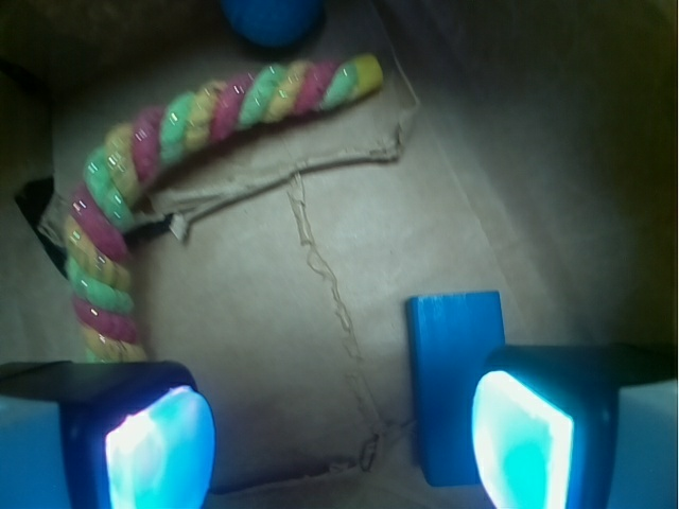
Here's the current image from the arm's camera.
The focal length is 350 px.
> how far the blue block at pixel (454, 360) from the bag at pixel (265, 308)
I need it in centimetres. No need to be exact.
7cm
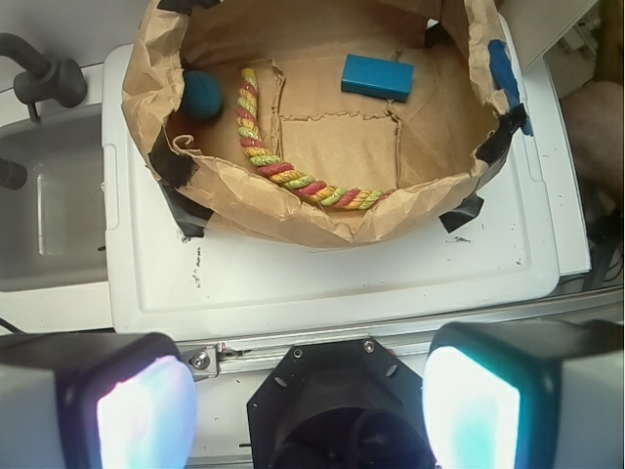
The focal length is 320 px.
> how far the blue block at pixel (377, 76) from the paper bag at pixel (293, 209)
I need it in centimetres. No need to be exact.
19cm
